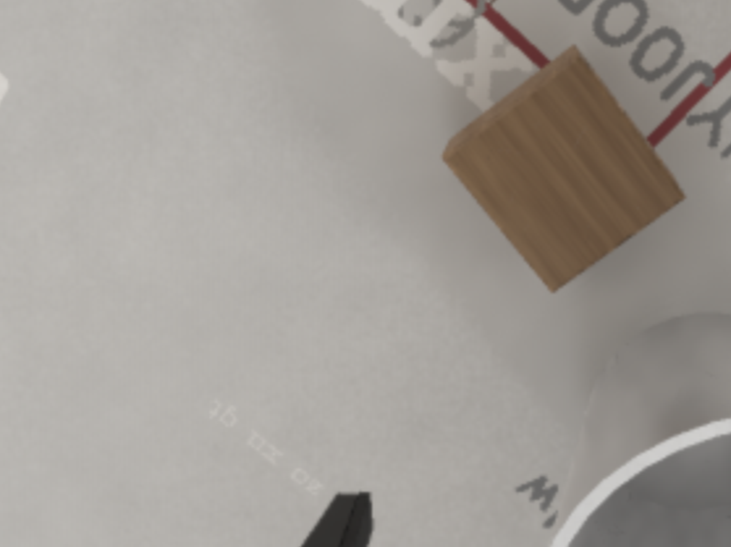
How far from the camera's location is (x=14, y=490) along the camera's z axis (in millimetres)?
288

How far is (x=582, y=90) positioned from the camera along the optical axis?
0.19 metres

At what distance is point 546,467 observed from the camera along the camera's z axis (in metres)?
0.25

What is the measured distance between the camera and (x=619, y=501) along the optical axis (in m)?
0.23

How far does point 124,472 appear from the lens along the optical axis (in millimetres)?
276

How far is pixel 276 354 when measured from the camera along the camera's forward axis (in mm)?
251
